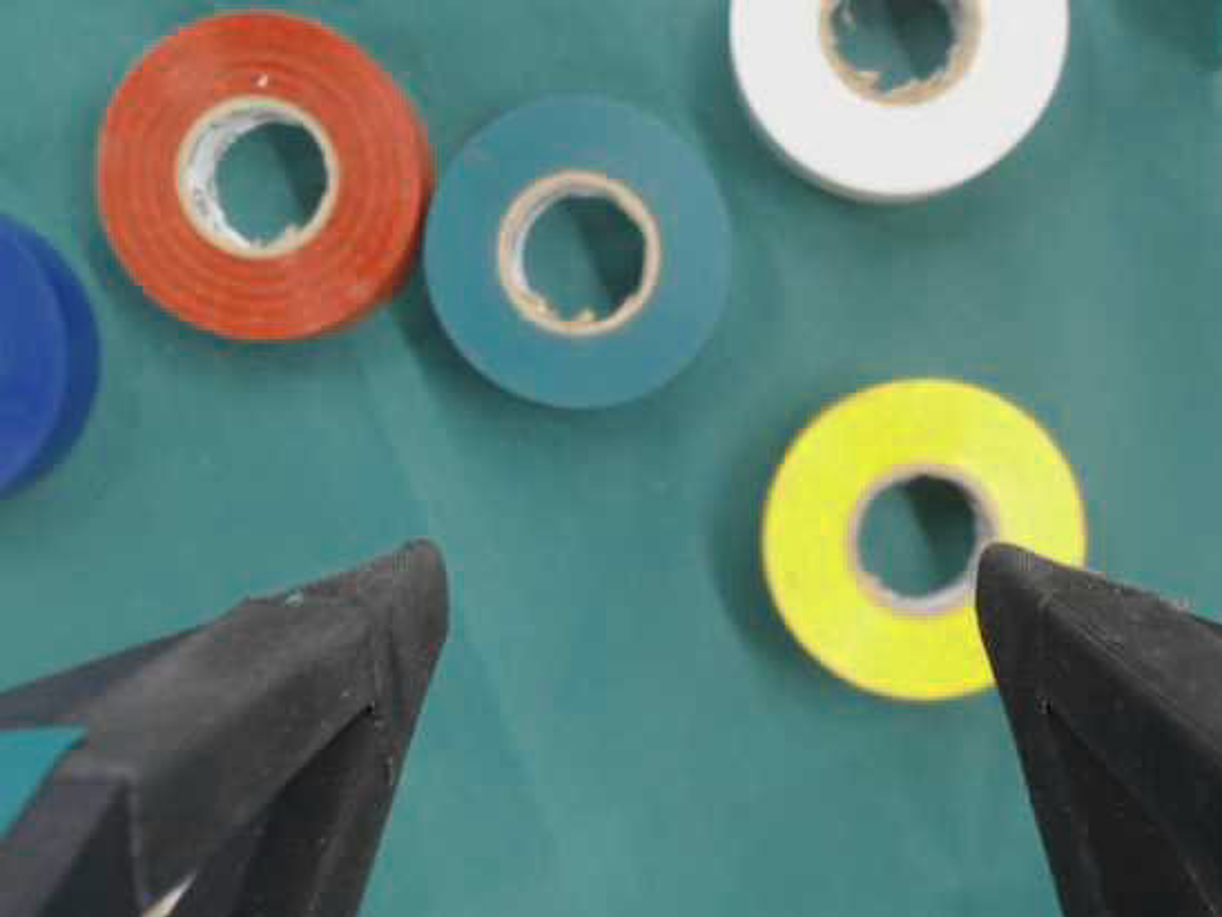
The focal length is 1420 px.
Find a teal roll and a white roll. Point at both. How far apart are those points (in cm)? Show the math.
Teal roll: pixel (563, 146), depth ≈ 32.4 cm
White roll: pixel (908, 143), depth ≈ 32.2 cm
Difference across the image ≈ 7.9 cm
Depth difference = 32.4 − 32.2 = 0.2 cm
Distance = √(difference across the image² + depth difference²) = √(7.9² + 0.2²) = 7.9 cm
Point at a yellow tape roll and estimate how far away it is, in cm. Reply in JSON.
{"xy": [904, 648], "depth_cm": 33.2}
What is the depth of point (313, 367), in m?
0.346
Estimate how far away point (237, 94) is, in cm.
32.2
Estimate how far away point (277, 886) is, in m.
0.130
